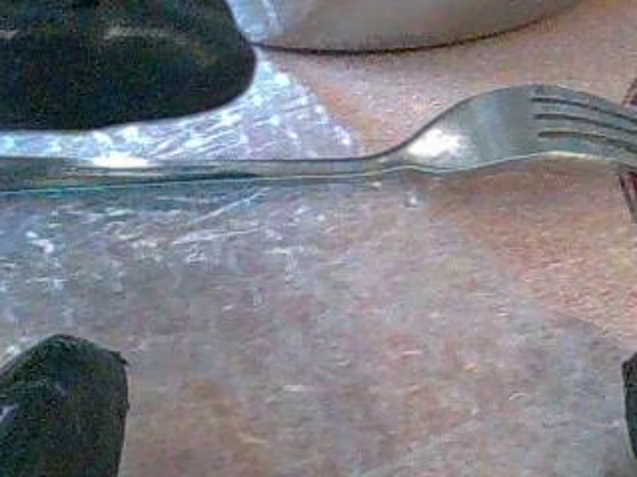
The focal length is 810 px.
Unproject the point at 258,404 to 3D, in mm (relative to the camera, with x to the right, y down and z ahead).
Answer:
(-9, 24, 115)

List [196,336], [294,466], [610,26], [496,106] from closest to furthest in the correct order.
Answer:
[294,466] → [196,336] → [496,106] → [610,26]

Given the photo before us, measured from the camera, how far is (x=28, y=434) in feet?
0.233

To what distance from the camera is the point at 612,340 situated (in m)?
0.121

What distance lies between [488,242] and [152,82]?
6.3cm

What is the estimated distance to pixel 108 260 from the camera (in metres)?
0.145

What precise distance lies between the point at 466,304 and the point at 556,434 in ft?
0.095

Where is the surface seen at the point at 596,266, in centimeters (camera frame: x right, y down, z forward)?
(4.7, 0.5, 13.6)

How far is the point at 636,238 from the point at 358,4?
0.084m

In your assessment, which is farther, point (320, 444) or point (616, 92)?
point (616, 92)

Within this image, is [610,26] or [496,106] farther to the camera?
[610,26]

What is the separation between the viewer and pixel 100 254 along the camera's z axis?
146 millimetres

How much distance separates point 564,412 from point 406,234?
0.155 ft

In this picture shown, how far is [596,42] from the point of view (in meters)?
0.205

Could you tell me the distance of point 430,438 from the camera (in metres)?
0.108

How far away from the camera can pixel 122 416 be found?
0.094 m

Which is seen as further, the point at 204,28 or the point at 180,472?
the point at 204,28

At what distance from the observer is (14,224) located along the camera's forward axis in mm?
157

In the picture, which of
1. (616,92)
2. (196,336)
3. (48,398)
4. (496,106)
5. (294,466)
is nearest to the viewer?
(48,398)

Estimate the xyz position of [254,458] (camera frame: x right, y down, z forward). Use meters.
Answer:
(-0.009, 0.030, 0.107)

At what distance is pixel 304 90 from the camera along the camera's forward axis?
19.4 cm

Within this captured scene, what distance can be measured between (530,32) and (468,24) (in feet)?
0.076

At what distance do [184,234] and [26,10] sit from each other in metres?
0.046
